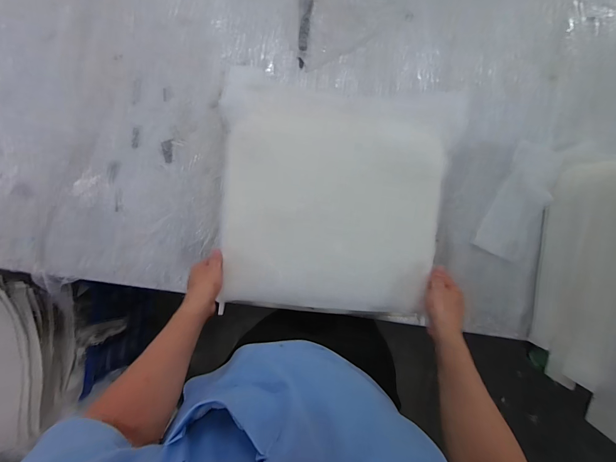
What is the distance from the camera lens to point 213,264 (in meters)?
0.619

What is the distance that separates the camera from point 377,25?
0.692m

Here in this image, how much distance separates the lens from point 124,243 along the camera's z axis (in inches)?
29.42

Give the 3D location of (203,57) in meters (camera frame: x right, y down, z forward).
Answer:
(-0.238, -0.395, 0.712)

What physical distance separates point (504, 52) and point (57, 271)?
45.60 inches

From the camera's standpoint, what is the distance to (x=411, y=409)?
1.383 m

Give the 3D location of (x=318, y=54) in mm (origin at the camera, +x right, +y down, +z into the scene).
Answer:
(24, -397, 700)

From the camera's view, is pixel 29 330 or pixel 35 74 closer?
pixel 35 74

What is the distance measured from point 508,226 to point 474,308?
21.2 centimetres

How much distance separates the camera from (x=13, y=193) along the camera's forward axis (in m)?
0.742

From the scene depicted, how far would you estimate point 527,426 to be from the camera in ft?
4.534

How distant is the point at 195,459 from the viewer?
0.791 feet

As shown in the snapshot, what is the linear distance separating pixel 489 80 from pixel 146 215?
858 millimetres

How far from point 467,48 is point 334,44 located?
11.79 inches

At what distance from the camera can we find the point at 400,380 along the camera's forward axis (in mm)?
1446

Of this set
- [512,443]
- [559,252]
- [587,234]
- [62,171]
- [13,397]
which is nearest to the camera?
[512,443]

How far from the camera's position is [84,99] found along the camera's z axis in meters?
0.710

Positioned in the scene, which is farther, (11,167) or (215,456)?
(11,167)

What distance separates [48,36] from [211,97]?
38.4cm

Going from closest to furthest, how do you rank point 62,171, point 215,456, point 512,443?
point 215,456
point 512,443
point 62,171

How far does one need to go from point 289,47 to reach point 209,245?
492mm

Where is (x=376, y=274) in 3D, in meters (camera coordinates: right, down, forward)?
(0.152, 0.097, 0.691)

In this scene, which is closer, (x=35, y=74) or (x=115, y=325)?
(x=35, y=74)
